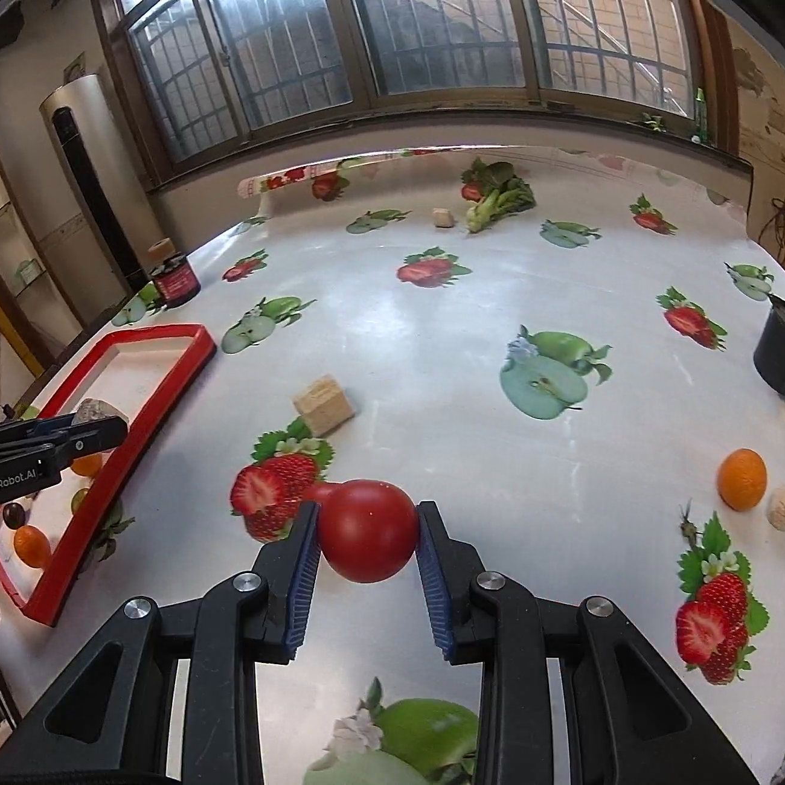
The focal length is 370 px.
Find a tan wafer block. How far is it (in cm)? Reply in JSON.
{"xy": [323, 407], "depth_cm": 22.6}
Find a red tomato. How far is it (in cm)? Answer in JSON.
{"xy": [367, 522], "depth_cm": 10.3}
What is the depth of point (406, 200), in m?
0.513
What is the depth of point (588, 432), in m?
0.194
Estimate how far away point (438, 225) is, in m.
0.423
